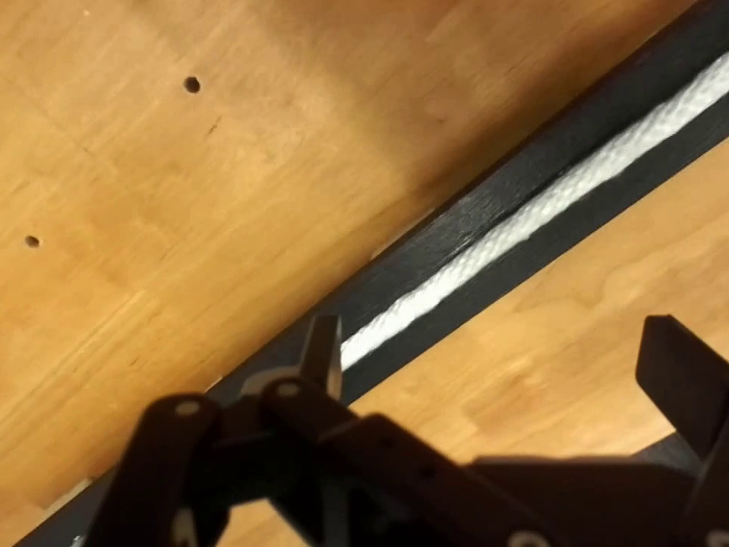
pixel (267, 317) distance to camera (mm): 415
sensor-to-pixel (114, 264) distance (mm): 396
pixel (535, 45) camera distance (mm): 322
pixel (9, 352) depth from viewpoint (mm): 433
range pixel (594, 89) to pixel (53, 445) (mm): 488
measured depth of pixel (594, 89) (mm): 285
